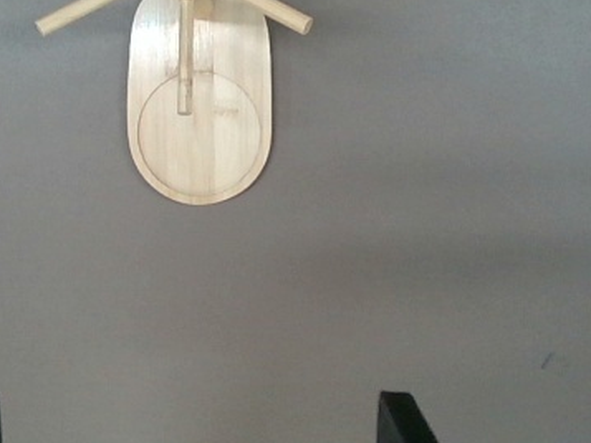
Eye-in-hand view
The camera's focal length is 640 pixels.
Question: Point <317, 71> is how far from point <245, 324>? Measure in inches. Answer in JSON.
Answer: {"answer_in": 10.3}

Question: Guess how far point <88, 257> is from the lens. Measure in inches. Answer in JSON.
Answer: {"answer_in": 24.7}

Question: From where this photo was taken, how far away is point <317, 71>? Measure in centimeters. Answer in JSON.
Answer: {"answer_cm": 61.0}

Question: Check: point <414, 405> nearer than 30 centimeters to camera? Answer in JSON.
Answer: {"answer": true}

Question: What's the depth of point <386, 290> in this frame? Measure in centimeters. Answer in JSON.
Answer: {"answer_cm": 66.2}

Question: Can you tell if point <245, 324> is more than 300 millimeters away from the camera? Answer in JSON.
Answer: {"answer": true}

